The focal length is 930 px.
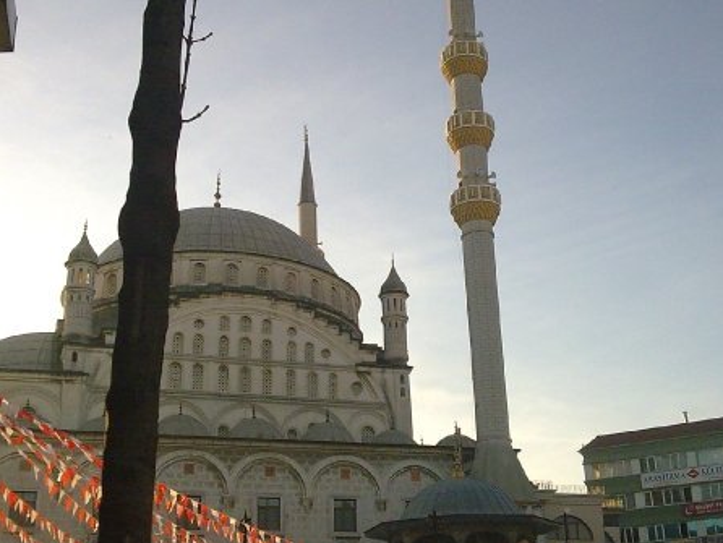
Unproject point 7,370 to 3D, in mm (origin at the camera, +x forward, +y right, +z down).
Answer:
(37871, -14570, 4068)

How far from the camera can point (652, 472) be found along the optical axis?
195ft

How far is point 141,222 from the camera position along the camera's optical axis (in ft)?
16.9

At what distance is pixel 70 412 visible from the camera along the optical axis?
37.7 meters

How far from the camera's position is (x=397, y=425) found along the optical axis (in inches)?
1712

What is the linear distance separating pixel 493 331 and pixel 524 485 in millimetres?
6573

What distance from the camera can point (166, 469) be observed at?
114ft

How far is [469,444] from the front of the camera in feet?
140

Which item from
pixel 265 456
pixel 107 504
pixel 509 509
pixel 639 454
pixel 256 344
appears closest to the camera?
pixel 107 504

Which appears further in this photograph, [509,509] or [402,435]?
[402,435]

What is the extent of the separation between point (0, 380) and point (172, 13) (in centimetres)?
3555

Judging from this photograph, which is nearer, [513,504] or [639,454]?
[513,504]

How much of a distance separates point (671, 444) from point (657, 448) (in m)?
0.97

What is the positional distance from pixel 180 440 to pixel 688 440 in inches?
1446

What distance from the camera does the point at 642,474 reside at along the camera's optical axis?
2351 inches

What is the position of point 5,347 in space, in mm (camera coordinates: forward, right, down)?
(41791, -16139, 3457)

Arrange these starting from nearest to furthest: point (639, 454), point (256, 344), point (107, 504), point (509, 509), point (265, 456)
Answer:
point (107, 504)
point (509, 509)
point (265, 456)
point (256, 344)
point (639, 454)

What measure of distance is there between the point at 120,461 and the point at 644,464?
59848 mm

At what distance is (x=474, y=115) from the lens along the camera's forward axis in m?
41.9

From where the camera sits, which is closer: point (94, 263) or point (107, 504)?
point (107, 504)

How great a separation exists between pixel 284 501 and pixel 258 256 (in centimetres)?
1468

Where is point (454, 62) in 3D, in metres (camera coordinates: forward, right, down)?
(43.09, 4.30, -9.64)

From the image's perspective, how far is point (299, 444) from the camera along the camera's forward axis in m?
36.6
